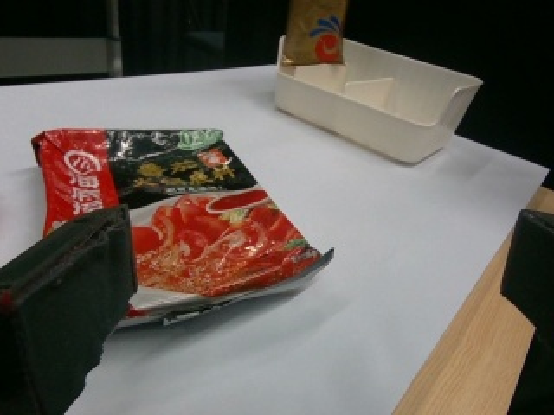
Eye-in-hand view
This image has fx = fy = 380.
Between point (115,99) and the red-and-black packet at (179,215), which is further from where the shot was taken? Point (115,99)
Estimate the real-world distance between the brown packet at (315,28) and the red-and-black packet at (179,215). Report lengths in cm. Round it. About 34 centimeters
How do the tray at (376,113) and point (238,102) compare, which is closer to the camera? The tray at (376,113)
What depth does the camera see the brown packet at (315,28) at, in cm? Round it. About 47 centimeters
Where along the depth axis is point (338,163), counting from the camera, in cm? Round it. About 40 centimeters
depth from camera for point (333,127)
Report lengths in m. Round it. About 0.46 meters
